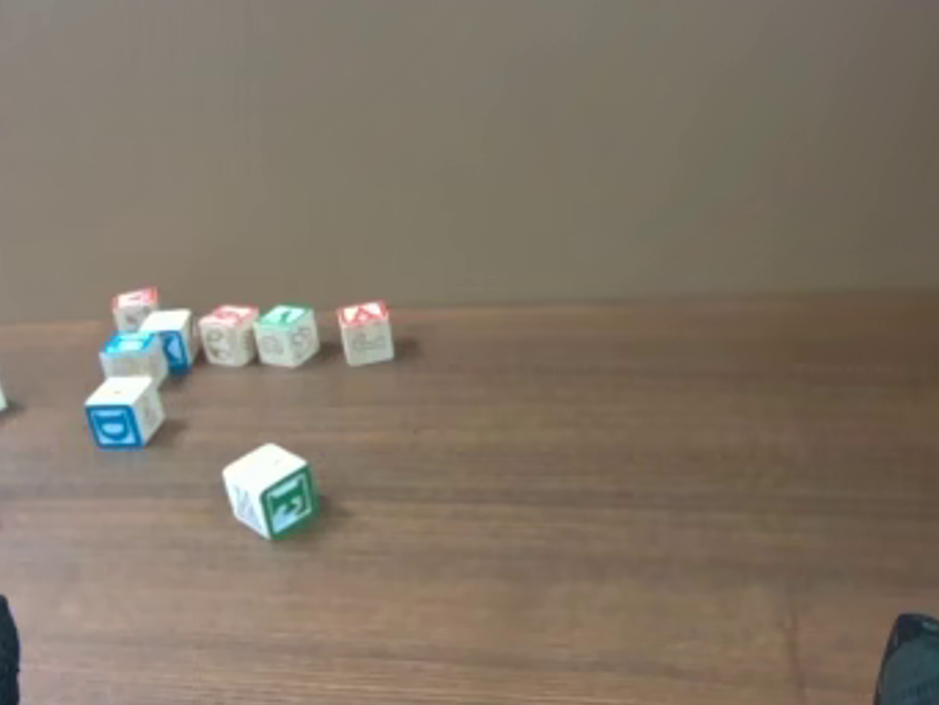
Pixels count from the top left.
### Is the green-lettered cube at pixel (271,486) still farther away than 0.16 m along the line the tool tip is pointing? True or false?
true

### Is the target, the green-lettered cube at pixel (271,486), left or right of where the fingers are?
left

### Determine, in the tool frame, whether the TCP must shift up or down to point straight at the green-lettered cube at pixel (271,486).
down

